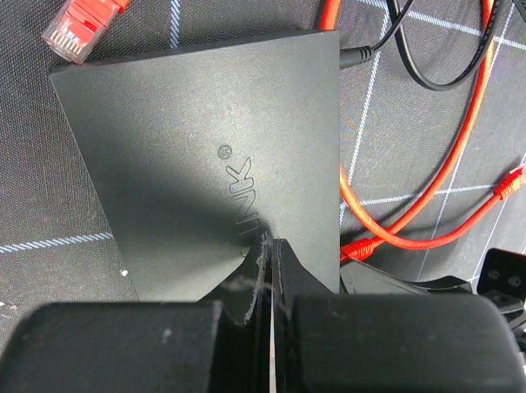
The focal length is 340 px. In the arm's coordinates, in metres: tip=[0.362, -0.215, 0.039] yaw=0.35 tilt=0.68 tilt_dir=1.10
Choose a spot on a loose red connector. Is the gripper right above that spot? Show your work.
Loose red connector: at (82, 21)
Going straight down, the gripper lands at: (242, 216)
Offset right in the image ≈ -0.055 m
Offset up in the image ≈ 0.085 m
Image right, in the arm's axes = (cos(yaw), sin(yaw)) = (cos(0.35), sin(0.35)) = (0.939, 0.343)
Image up, in the arm's axes = (-sin(yaw), cos(yaw)) = (-0.343, 0.939)
Move = offset right × image right + offset up × image up = -0.055 × (0.939, 0.343) + 0.085 × (-0.343, 0.939) = (-0.081, 0.061) m
Goal = tip + move = (0.362, -0.215) + (-0.081, 0.061) = (0.281, -0.154) m
Length of the move = √((-0.081)² + 0.061²) = 0.101 m
Lined up (within 0.02 m)? 0.101 ≥ 0.02, so no
